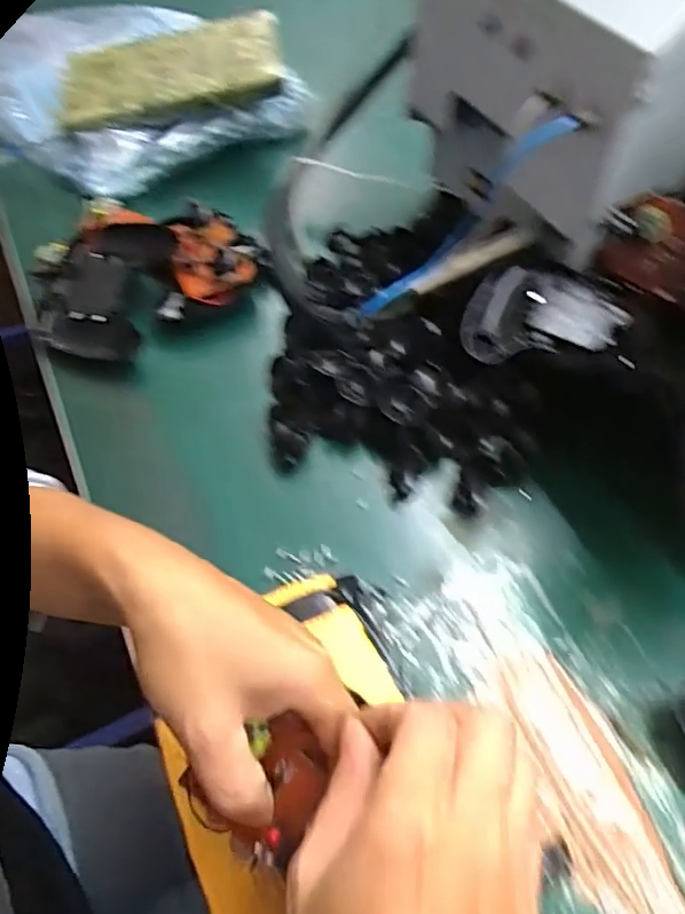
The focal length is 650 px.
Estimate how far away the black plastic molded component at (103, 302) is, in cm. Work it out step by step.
Endpoints: (113, 224), (113, 365)
True size ≈ 10.8 cm
Size in pixels = 365 − 224 = 141 px
Distance from the camera = focal length × true size / size in pixels = 650 × 10.8 / 141 = 49.8 cm
